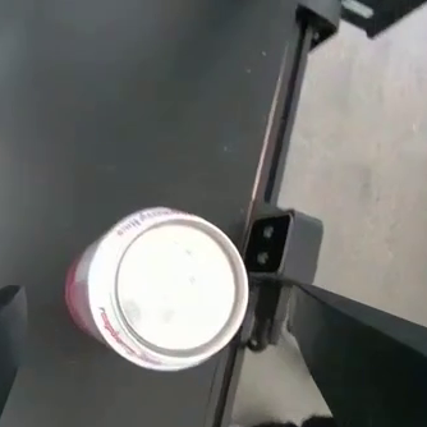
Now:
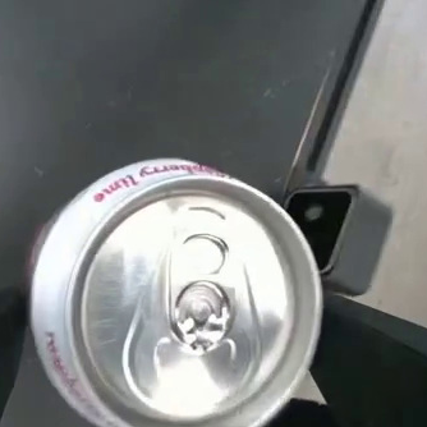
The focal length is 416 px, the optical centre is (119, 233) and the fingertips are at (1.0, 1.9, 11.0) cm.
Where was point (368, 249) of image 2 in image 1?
[308, 255]
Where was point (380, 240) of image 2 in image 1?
[317, 248]
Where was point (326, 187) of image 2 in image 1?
[277, 213]
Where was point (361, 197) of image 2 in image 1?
[296, 218]
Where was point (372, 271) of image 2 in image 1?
[315, 270]
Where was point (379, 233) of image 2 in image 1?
[315, 242]
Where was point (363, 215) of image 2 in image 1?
[300, 231]
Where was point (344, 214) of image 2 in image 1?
[286, 231]
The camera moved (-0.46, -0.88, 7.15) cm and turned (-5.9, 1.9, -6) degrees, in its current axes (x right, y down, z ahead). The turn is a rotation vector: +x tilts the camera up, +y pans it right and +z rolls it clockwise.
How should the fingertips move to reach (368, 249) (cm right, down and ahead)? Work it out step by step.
Same point in image 1: (308, 255)
Lens distortion: small
Without the rotation = (308, 255) rotated by (5.9, -1.9, 6) degrees = (290, 231)
Parallax in x = 290 - 368 = -78 px
Pixels from centre = 290 - 119 = 171 px
Depth = (focal length * move right - pixels from centre * move ahead) / parallax = (416 * (-0.46) - 171 * 7.15) / (-78) = (-191.36 - 1222.65) / (-78) = -1414.01 / (-78) = 18.1 cm
Right of the camera ≈ 11.0 cm
Down from the camera ≈ 0.7 cm
Offset = (right, down, depth) - fingertips = (11.0, 0.7, 18.1) - (1.0, 1.9, 11.0) = (10.0, -1.2, 7.1) cm
Between the fingers? no
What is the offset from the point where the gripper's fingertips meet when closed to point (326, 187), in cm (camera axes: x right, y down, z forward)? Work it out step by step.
Same point in image 1: (277, 213)
Lens distortion: small
Without the rotation = (277, 213) rotated by (5.9, -1.9, 6) degrees = (266, 186)
Parallax in x = 266 - 326 = -60 px
Pixels from centre = 266 - 119 = 147 px
Depth = (focal length * move right - pixels from centre * move ahead) / parallax = (416 * (-0.46) - 147 * 7.15) / (-60) = (-191.36 - 1051.05) / (-60) = -1242.41 / (-60) = 20.7 cm
Right of the camera = (x - centre x) * depth / focal length = (326 - 119) * 20.7 / 416 = 10.3 cm
Down from the camera = (y - centre y) * depth / focal length = (187 - 233) * 20.7 / 416 = -2.3 cm
Offset = (right, down, depth) - fingertips = (10.3, -2.3, 20.7) - (1.0, 1.9, 11.0) = (9.3, -4.2, 9.7) cm
Between the fingers? no
